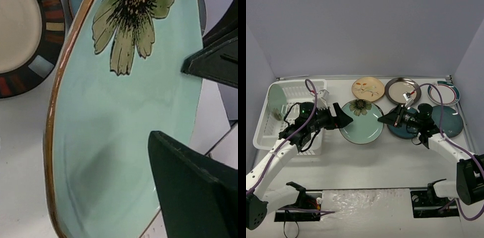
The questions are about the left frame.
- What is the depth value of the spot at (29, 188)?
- 35.4 cm.
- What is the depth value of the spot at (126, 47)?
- 15.8 cm.
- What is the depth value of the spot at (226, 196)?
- 7.5 cm.
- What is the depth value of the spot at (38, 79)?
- 35.1 cm.
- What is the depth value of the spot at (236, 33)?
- 25.0 cm.
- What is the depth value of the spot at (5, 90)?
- 31.9 cm.
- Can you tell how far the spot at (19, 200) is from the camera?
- 34.2 cm.
